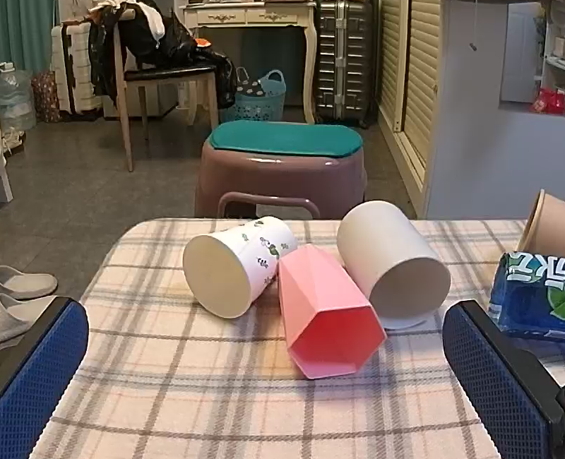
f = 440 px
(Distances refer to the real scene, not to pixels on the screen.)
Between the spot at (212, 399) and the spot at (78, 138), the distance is 2.39 meters.
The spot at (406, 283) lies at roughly 0.32 meters from the camera.
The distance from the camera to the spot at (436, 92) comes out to 1.21 meters.
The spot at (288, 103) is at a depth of 2.55 meters.
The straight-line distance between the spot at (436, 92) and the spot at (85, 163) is 1.64 meters.
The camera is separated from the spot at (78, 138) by 2.29 meters.
